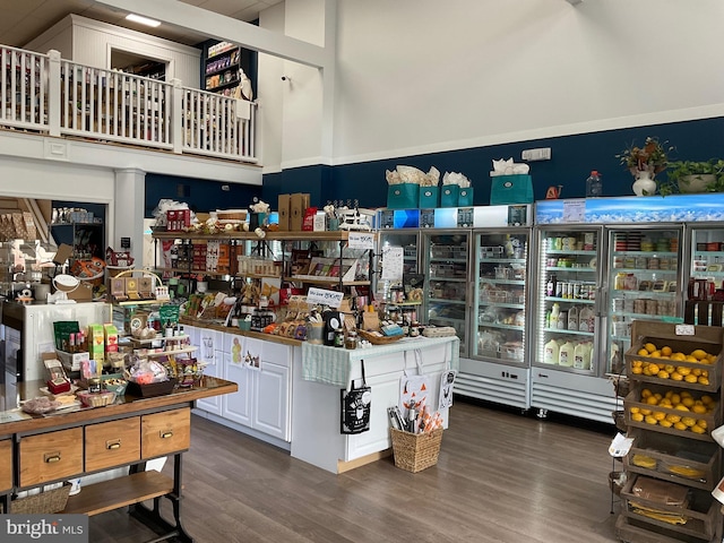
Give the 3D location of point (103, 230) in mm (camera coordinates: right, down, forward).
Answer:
(-4038, -645, 9281)

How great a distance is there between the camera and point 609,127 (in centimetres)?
595

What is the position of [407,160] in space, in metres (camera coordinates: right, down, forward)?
(0.60, -1.47, 7.84)

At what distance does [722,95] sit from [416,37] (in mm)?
3708

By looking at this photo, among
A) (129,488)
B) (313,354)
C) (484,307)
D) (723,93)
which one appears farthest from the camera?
(484,307)

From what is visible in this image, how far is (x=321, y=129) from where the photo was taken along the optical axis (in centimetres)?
860

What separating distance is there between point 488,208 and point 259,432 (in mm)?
3224

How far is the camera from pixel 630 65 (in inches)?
228

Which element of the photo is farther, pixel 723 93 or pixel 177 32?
pixel 177 32

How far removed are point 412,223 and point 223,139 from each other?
153 inches

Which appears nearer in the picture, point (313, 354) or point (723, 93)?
point (313, 354)

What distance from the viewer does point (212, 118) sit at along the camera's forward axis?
9.08 metres

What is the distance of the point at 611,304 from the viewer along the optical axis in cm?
555

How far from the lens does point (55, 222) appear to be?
31.8ft

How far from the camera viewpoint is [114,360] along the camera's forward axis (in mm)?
3176

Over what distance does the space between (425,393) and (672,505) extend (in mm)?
2066

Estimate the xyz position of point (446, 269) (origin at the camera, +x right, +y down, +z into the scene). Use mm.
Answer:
(964, -19, 6793)

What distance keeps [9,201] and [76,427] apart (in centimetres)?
1134

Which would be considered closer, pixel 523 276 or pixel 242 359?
pixel 242 359

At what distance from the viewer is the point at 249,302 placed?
552 cm

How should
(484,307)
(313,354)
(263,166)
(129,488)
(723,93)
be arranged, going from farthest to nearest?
(263,166), (484,307), (723,93), (313,354), (129,488)

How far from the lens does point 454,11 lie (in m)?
7.20

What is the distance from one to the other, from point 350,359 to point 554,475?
177cm
